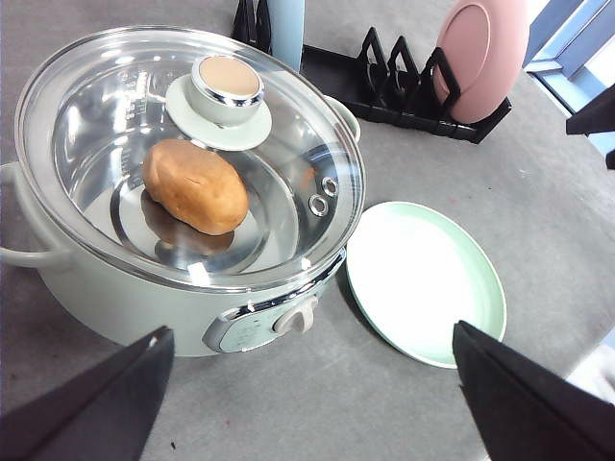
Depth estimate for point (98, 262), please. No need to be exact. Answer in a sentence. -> From the lens, point (98, 262) is about 25 cm away.
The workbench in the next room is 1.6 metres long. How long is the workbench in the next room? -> The workbench in the next room is 1.6 metres long.
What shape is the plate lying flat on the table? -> Round
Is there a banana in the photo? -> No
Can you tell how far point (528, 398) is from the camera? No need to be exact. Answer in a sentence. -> The camera's distance to point (528, 398) comes out to 9 cm.
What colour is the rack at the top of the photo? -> Black
